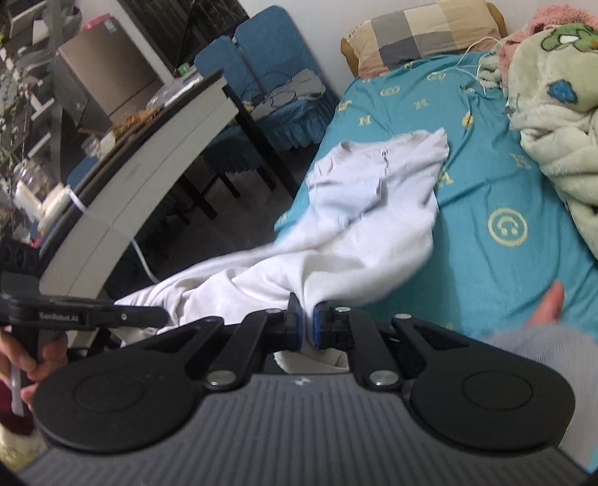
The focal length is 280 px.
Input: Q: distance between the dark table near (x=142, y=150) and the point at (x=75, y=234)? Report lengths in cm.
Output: Around 30.8 centimetres, point to point.
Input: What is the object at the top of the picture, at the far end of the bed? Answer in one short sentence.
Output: It is a pillow with a checked pattern.
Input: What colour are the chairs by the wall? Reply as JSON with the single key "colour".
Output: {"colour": "blue"}
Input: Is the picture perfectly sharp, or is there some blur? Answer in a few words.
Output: Some blur, slightly soft
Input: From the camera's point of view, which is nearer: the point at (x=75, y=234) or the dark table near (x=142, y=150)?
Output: The point at (x=75, y=234) sits closer.
